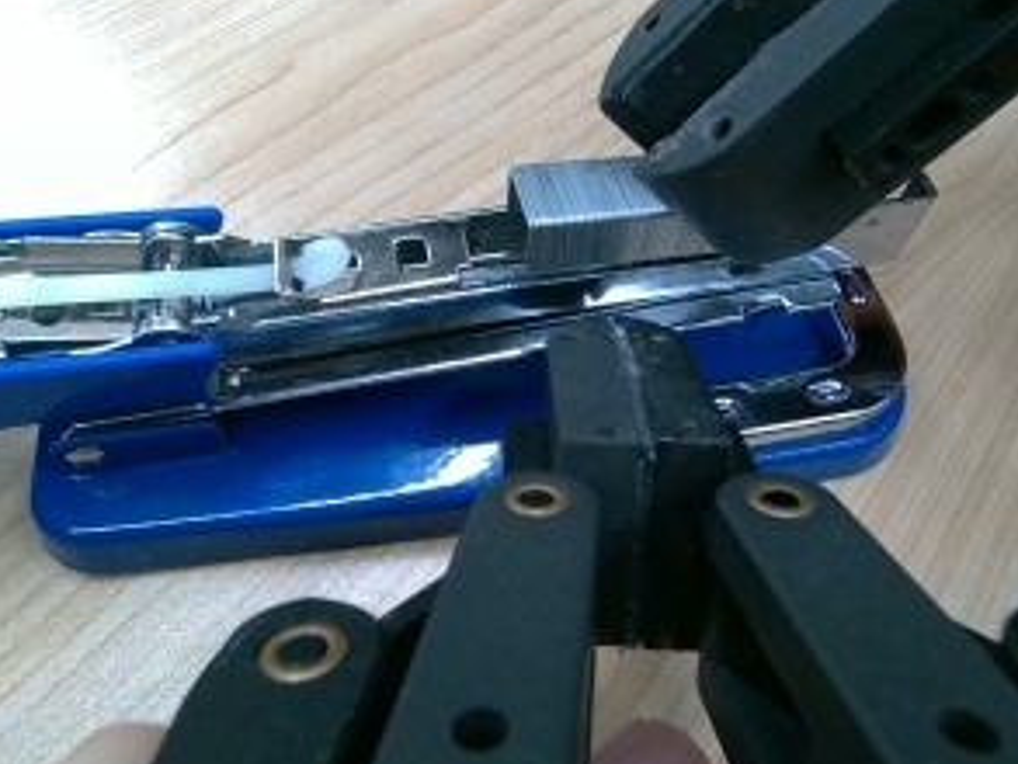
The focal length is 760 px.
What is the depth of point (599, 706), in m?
0.101
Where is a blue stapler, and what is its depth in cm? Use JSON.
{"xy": [272, 390], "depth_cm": 10.1}
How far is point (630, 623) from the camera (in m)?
0.069
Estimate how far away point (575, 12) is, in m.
0.195
